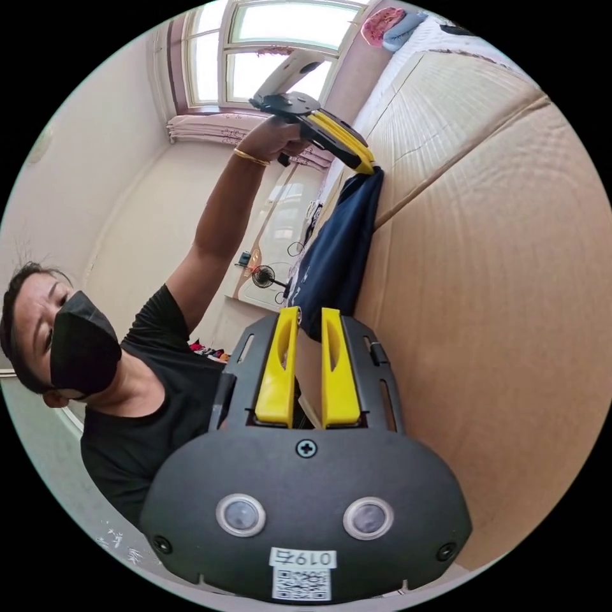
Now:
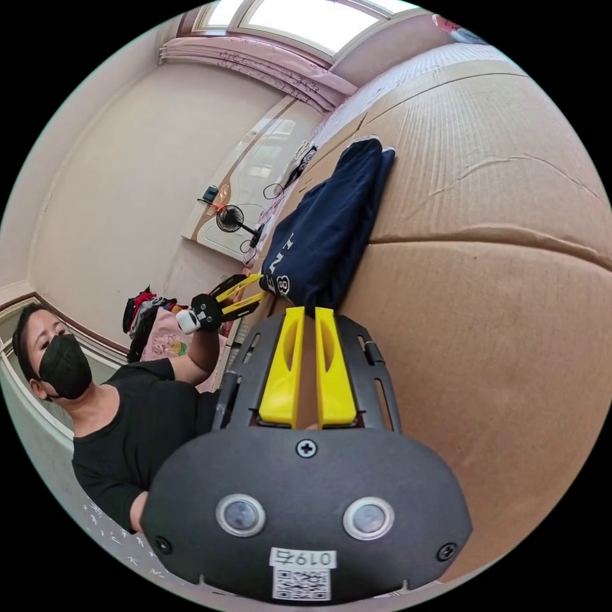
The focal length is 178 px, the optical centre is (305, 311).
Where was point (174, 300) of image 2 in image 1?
[221, 350]
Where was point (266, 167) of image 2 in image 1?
[287, 229]
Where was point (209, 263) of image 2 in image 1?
[250, 317]
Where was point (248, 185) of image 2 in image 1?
[275, 247]
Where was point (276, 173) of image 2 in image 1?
[296, 233]
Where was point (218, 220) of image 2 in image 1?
[254, 279]
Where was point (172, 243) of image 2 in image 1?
[217, 302]
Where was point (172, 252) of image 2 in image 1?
[217, 310]
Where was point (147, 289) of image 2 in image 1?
[197, 341]
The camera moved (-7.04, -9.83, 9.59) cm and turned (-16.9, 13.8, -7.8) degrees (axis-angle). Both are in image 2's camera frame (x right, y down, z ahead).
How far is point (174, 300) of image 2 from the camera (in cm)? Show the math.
Same point in image 1: (221, 350)
Lens distortion: too large to triangulate
Depth by eye ≈ 110.2 cm
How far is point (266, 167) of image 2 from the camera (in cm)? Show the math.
Same point in image 1: (287, 229)
Lens distortion: too large to triangulate
Depth by eye ≈ 116.3 cm
